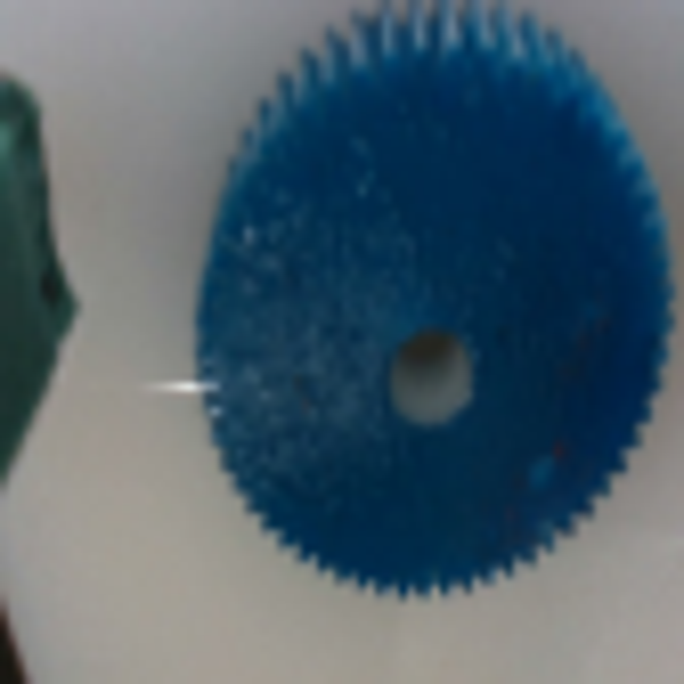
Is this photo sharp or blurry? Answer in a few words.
Blurry and low resolution
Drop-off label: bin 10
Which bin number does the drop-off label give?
The label gives bin 10.
How far from the camera would you say the white table at x=166, y=574 is (cm)? No need to be exact. Don't use digits.
thirty-five centimetres
Let me know the depth of pixel x=541, y=614. Answer in cm. No need to be exact. Don't use digits.
thirty-three centimetres
pixel x=329, y=663 further from lens than pixel x=158, y=28
yes
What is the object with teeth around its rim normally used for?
It is normally used to pass turning motion from one part of a machine to another.
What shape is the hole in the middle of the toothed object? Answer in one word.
Round
